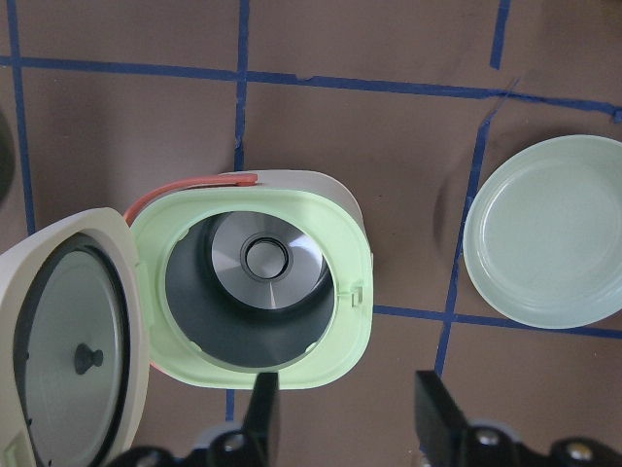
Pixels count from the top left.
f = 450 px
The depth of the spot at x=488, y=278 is 46.8 cm.
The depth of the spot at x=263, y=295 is 44.6 cm.
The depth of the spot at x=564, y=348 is 50.0 cm.
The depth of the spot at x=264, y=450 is 11.5 cm.
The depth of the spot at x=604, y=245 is 45.6 cm.
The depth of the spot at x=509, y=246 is 46.3 cm.
